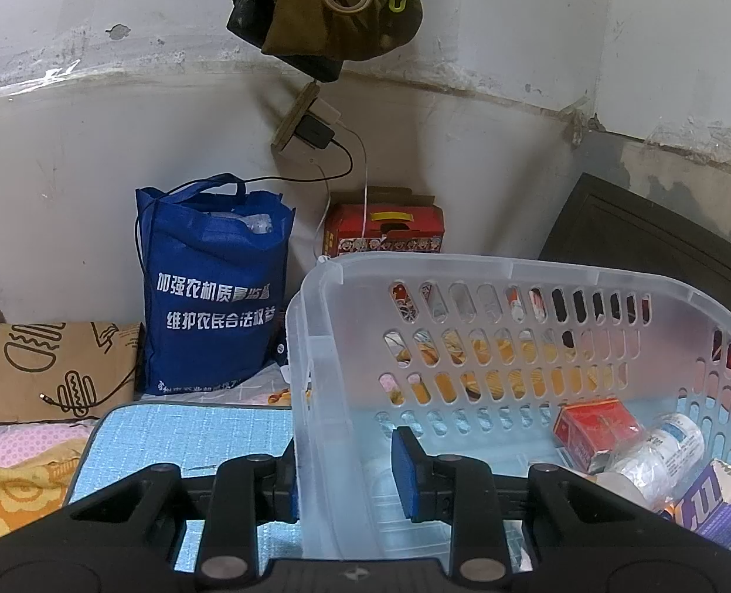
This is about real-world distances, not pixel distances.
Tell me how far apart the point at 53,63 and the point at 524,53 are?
1000mm

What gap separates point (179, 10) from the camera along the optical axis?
0.567 m

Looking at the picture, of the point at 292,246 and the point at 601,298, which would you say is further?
the point at 292,246

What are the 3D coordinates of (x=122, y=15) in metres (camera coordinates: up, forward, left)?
(0.477, 0.524, 0.389)

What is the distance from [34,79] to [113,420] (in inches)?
24.78

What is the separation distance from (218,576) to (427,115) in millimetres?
949

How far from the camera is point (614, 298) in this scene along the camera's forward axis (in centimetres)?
24.8

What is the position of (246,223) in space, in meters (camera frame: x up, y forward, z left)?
(0.121, 0.683, 0.191)

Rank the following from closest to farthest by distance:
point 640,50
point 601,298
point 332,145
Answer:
1. point 601,298
2. point 332,145
3. point 640,50

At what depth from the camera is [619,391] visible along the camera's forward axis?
0.862ft

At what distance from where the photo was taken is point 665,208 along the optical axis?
90.6 cm

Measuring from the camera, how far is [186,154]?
696 mm

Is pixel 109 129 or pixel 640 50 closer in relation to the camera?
pixel 109 129

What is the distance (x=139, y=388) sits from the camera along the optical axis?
0.712 m

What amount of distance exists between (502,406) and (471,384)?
1.15 inches

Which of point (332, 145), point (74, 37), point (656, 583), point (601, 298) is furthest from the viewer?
point (332, 145)

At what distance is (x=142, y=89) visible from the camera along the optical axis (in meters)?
0.605

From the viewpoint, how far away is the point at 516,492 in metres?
0.086

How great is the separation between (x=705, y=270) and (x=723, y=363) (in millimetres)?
821

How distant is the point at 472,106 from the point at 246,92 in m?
0.508

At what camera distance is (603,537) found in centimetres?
6.0

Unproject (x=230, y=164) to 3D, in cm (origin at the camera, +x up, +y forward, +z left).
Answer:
(24.5, 74.3, 24.3)
